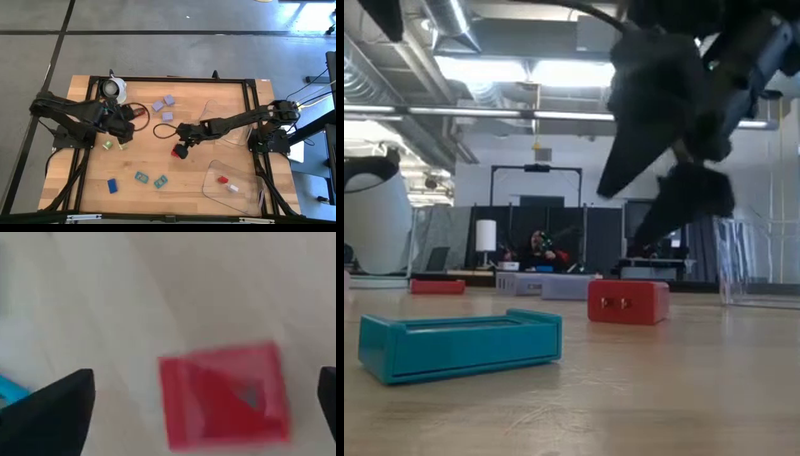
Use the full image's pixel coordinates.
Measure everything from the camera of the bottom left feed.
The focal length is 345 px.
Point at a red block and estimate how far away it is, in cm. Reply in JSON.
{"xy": [224, 396], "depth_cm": 15.3}
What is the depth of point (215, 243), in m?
0.19
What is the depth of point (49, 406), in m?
0.08
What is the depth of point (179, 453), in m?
0.19
